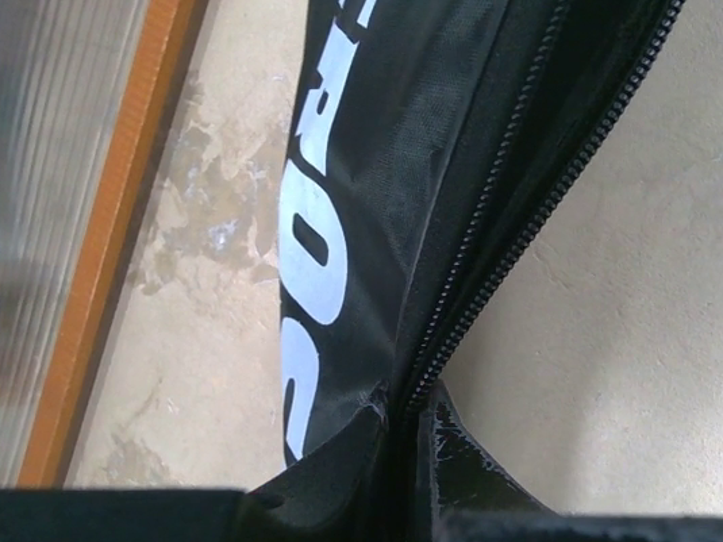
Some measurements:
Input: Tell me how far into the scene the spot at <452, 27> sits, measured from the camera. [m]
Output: 0.122 m
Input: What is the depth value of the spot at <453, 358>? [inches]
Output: 10.0 in
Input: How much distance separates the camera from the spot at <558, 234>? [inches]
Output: 9.0 in
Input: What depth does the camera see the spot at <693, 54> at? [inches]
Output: 7.9 in
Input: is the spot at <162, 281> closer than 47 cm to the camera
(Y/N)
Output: Y
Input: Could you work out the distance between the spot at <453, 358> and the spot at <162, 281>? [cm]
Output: 17.7 cm
